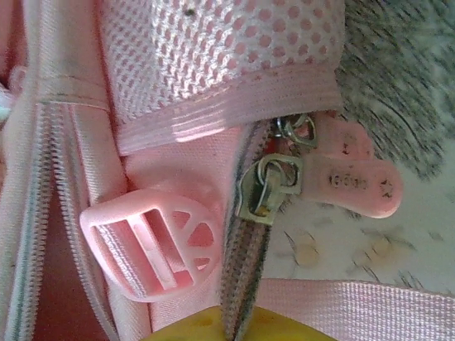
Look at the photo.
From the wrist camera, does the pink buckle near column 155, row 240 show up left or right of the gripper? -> left
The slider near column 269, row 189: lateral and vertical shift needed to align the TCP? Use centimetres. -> 0.8 centimetres to the right, 4.2 centimetres up
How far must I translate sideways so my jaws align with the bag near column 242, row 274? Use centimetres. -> 0.2 centimetres to the right
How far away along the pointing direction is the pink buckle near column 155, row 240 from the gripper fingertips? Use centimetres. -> around 0.9 centimetres
